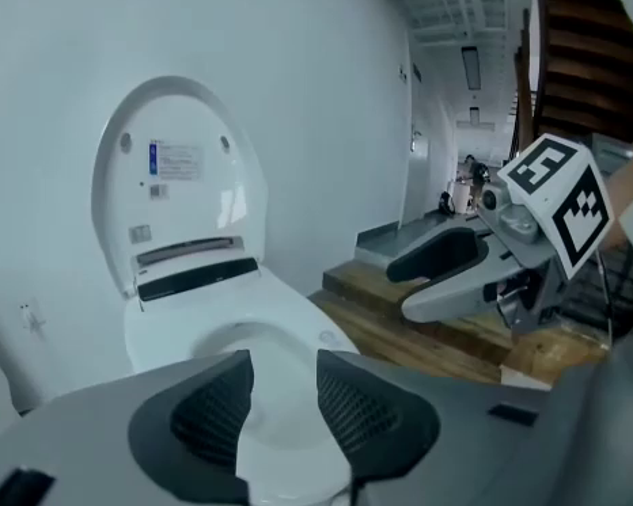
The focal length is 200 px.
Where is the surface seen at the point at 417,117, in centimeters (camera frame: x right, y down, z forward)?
(120.0, -152.3, 202.1)

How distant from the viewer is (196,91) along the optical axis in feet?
1.40

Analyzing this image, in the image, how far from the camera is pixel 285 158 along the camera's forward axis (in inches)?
32.28

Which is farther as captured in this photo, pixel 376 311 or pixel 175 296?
pixel 376 311

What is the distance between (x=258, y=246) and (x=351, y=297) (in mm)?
769

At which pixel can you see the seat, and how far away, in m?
[291,305], 0.471 m

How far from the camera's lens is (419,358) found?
80.9 centimetres

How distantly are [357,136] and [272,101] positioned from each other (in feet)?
2.24

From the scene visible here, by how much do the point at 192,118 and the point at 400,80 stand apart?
79.55 inches

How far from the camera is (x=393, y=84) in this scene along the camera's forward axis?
4.763ft

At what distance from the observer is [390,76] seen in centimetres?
139.3

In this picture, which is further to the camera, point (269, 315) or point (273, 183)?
point (273, 183)

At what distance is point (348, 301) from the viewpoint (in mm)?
1204

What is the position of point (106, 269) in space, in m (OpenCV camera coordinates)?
(-0.423, 0.037, 0.289)

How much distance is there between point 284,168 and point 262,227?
384 mm

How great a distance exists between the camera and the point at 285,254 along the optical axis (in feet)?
3.21

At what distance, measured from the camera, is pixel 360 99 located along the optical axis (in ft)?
3.72

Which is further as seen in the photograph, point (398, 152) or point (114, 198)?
point (398, 152)
